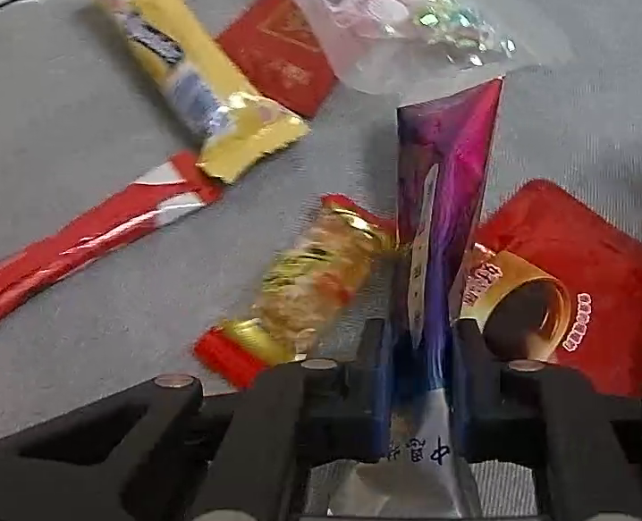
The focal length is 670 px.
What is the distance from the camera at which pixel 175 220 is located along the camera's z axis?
21.5cm

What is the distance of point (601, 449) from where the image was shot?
0.075m

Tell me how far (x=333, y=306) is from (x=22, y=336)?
95 millimetres

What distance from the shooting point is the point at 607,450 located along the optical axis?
0.075 metres

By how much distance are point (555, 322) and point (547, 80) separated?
0.122 m

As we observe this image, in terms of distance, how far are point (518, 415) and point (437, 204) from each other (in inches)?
3.29

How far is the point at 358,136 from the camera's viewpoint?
0.788 ft

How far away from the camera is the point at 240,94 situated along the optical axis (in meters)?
0.224

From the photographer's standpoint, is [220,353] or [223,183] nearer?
[220,353]

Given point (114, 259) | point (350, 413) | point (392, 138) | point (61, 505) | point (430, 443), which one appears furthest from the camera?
point (392, 138)

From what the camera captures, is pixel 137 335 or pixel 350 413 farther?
pixel 137 335

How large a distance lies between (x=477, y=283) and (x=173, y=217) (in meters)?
0.098

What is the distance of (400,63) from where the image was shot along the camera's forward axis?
0.842 feet

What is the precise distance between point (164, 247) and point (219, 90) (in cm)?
5.7

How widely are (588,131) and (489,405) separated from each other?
18.2 cm

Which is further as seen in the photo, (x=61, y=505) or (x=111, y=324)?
(x=111, y=324)

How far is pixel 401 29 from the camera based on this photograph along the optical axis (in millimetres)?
254

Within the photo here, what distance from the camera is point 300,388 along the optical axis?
0.098m

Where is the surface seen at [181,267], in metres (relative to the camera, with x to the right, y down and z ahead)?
(-0.044, 0.003, 0.205)

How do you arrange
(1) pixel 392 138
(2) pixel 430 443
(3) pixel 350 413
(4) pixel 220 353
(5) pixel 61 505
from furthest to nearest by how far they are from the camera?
(1) pixel 392 138, (4) pixel 220 353, (2) pixel 430 443, (3) pixel 350 413, (5) pixel 61 505

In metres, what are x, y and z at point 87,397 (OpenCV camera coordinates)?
(-0.067, 0.040, 0.179)

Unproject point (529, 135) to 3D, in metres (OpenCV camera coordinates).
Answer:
(0.079, -0.047, 0.243)

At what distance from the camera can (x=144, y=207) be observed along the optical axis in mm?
213
